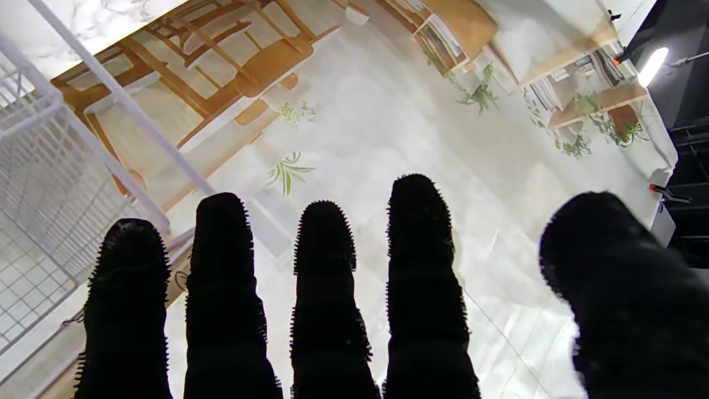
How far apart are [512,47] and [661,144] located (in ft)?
1.938

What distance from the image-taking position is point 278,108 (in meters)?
0.689

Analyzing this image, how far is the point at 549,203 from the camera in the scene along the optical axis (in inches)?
37.11

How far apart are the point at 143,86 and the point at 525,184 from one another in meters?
0.776

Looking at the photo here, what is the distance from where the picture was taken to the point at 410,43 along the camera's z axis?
2.858 feet

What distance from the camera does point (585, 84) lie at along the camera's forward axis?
1.168 metres

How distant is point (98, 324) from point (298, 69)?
27.06 inches

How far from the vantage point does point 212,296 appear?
9.9cm

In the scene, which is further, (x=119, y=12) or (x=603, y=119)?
(x=603, y=119)

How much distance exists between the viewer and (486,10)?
1038 mm

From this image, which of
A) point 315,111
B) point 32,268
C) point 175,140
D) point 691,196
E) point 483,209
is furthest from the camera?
point 691,196

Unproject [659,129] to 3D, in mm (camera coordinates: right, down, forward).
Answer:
(896, -206, 1260)

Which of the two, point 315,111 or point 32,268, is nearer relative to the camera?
point 32,268

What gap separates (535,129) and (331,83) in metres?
0.542

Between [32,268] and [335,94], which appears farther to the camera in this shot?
[335,94]

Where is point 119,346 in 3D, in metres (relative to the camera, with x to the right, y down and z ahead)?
(-0.054, 0.034, 0.091)

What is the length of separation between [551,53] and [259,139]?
0.858 metres

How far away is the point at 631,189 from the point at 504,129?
0.469 metres

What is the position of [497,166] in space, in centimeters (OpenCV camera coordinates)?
(30.1, -7.0, 89.1)

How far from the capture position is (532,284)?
2.755ft

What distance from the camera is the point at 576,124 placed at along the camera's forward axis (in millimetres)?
1120

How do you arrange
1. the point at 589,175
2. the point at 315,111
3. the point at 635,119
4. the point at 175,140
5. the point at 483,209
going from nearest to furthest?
1. the point at 175,140
2. the point at 315,111
3. the point at 483,209
4. the point at 589,175
5. the point at 635,119

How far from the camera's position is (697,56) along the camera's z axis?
12.250ft
